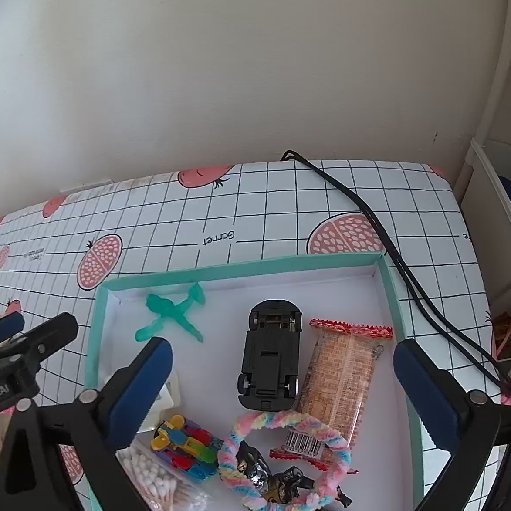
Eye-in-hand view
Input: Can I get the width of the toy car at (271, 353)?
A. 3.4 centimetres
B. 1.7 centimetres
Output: A
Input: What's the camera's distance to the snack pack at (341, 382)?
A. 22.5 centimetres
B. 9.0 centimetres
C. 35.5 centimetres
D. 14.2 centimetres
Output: D
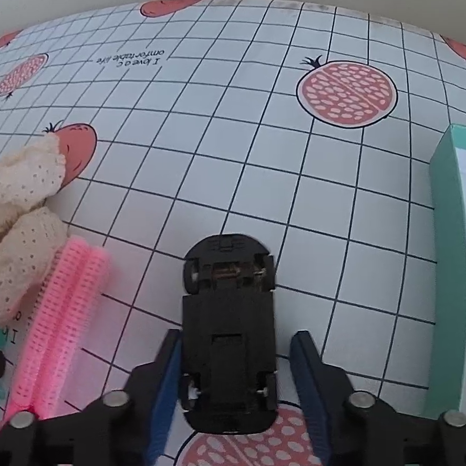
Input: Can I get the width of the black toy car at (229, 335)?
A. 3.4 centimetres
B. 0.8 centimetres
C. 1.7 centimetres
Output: A
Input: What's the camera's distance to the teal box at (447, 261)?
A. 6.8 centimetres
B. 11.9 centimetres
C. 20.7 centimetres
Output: B
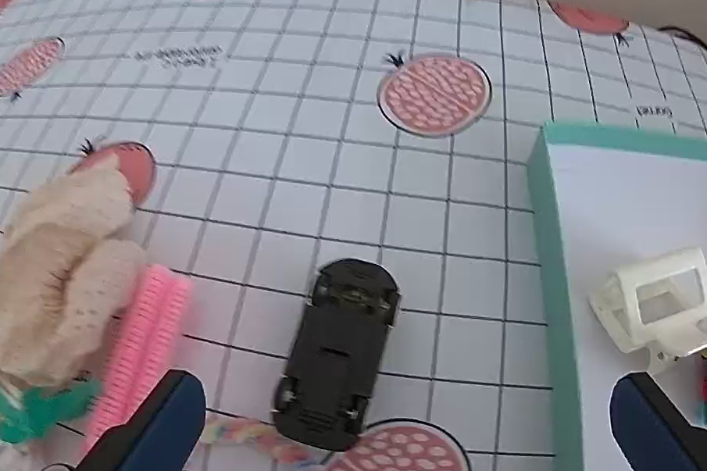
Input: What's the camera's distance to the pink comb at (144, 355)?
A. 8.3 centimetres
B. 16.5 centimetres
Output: B
